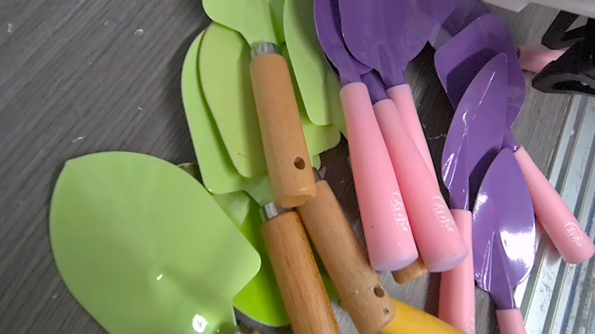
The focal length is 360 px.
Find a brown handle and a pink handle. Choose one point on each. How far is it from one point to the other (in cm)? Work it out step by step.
Brown handle: at (289, 161), depth ≈ 17.4 cm
Pink handle: at (576, 248), depth ≈ 27.9 cm
Gap across the image ≈ 21.7 cm
Depth gap = 27.9 - 17.4 = 10.5 cm
Distance = sqrt(gap across the image^2 + depth gap^2) = sqrt(21.7^2 + 10.5^2) = 24.1 cm
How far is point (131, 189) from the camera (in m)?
0.165
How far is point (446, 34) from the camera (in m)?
0.264
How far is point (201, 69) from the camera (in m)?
0.187
